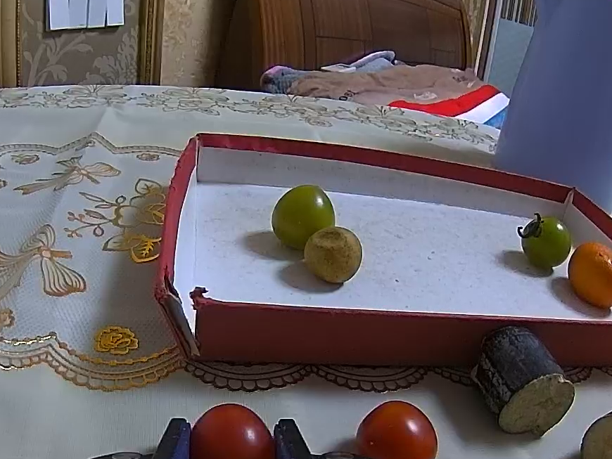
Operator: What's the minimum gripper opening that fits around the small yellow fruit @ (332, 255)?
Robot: The width of the small yellow fruit @ (332, 255) is 1.1 inches.
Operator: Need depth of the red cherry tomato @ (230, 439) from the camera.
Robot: Seen from the camera, the red cherry tomato @ (230, 439) lies at a depth of 5.6 inches.
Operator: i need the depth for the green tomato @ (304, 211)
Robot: The green tomato @ (304, 211) has a depth from the camera of 10.6 inches.
